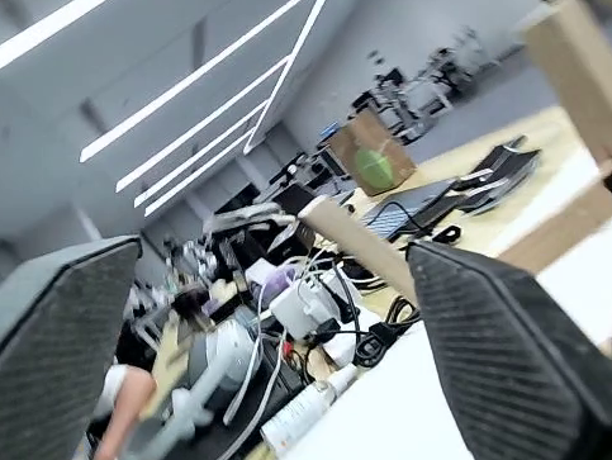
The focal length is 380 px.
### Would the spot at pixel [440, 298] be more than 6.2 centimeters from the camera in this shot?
yep

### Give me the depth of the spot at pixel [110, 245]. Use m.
approximately 0.078 meters

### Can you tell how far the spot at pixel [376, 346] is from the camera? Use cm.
approximately 53.1 centimeters

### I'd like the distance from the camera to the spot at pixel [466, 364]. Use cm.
approximately 7.3 centimeters

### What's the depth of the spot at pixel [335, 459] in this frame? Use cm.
approximately 40.0 centimeters

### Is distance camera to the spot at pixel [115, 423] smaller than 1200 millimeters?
yep

